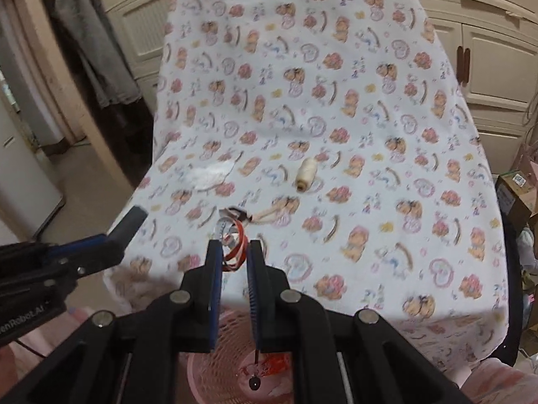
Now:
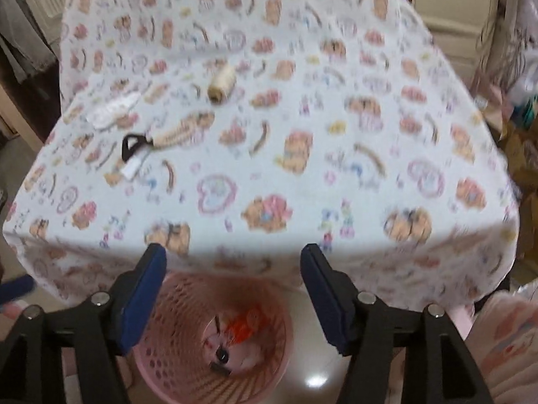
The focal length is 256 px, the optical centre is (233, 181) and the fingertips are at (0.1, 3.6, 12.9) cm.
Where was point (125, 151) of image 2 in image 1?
[225, 218]
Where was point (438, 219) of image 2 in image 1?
[441, 304]
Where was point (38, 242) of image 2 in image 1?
[132, 271]
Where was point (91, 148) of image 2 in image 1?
[191, 206]
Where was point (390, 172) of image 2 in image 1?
[416, 267]
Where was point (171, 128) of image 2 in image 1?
[265, 208]
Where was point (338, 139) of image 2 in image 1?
[386, 237]
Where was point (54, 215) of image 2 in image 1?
[157, 257]
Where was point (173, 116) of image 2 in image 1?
[265, 195]
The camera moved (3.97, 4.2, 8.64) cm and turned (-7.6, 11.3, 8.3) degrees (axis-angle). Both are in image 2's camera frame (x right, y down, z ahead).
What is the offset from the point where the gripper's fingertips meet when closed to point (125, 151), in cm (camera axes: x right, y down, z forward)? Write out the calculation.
In image 1: (225, 218)
Lens distortion: too large to triangulate
Estimated depth ≈ 23.6 cm
Right of the camera ≈ -10.7 cm
Down from the camera ≈ -2.9 cm
Offset = (right, down, depth) − fingertips = (-10.7, -2.9, 23.6) − (0.1, 3.6, 12.9) = (-10.8, -6.5, 10.7) cm
If I closed now, would that point be between the fingertips? no
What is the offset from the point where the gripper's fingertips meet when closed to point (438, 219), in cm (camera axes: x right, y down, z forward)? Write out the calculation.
In image 1: (441, 304)
Lens distortion: too large to triangulate
Estimated depth ≈ 13.4 cm
Right of the camera ≈ 14.3 cm
Down from the camera ≈ 2.7 cm
Offset = (right, down, depth) − fingertips = (14.3, 2.7, 13.4) − (0.1, 3.6, 12.9) = (14.2, -0.9, 0.5) cm
If I closed now, would that point be between the fingertips? no
